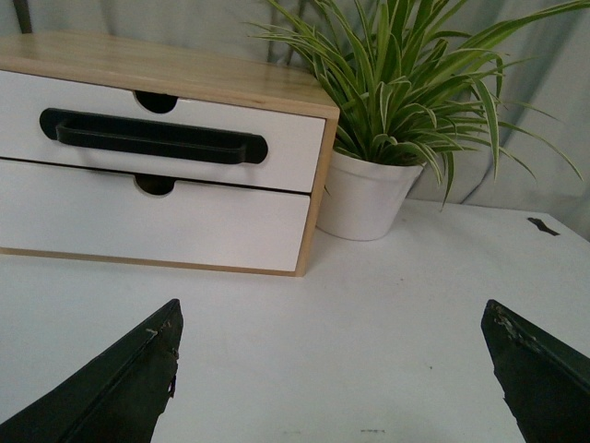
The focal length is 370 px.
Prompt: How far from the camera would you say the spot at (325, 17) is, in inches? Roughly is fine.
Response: 21in

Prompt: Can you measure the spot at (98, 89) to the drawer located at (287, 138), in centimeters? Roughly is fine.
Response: 17cm

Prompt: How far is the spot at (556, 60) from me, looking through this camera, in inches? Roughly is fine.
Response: 24in

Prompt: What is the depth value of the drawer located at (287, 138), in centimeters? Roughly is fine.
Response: 36cm

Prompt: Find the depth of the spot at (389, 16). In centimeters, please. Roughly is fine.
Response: 45cm

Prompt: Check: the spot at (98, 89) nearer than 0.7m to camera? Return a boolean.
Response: True

